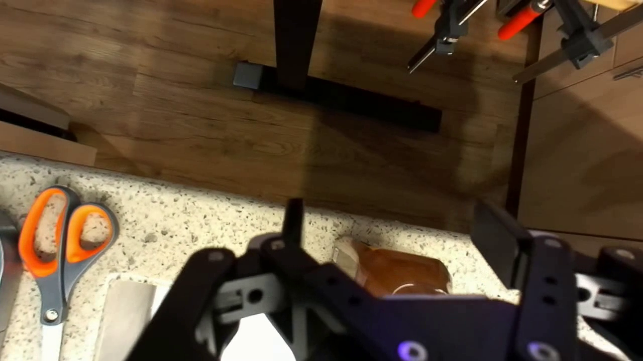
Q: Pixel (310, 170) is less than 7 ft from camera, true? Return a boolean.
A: True
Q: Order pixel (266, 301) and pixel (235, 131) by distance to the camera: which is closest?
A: Pretty sure it's pixel (266, 301).
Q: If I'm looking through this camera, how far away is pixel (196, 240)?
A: It's roughly 1.1 ft from the lens.
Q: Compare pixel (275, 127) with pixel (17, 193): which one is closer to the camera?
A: Pixel (17, 193), by the look of it.
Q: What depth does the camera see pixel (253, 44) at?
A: 4.1 ft from the camera.
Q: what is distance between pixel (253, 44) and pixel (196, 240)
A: approx 3.4 ft
